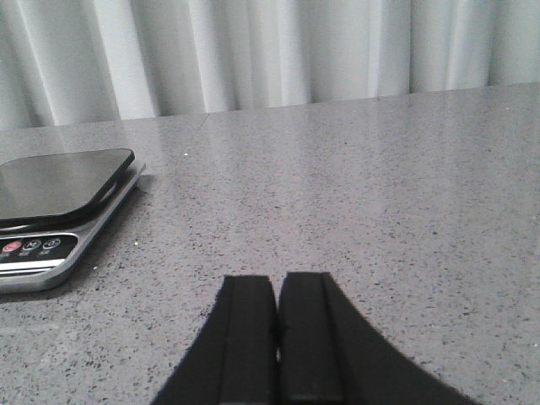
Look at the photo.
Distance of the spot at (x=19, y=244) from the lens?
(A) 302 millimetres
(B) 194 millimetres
(A)
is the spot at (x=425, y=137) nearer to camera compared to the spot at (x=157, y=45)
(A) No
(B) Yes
(B)
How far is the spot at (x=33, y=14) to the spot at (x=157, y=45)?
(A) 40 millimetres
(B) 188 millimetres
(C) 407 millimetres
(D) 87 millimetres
(B)
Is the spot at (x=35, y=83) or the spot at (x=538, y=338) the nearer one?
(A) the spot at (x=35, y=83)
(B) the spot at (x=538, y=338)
(B)
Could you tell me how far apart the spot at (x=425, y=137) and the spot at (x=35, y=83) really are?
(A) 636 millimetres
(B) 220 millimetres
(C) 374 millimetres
(A)
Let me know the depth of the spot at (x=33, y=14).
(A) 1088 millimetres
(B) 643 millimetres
(B)
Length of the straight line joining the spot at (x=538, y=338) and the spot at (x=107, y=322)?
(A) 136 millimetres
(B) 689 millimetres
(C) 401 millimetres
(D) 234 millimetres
(D)
